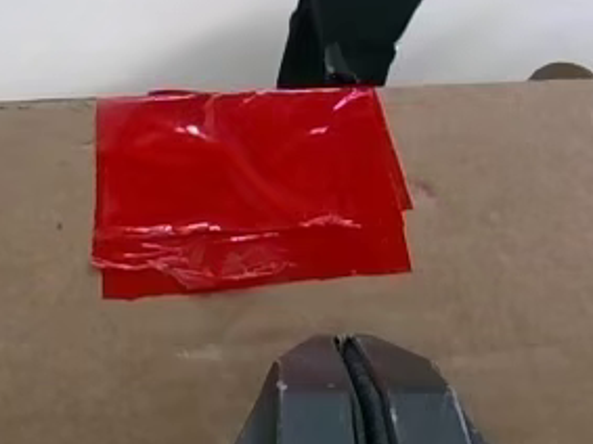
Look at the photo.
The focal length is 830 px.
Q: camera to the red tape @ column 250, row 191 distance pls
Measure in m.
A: About 0.125 metres.
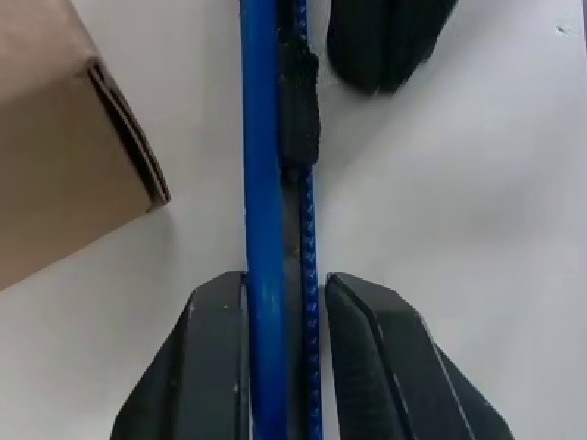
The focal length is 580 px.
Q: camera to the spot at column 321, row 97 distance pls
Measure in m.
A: About 0.112 metres.
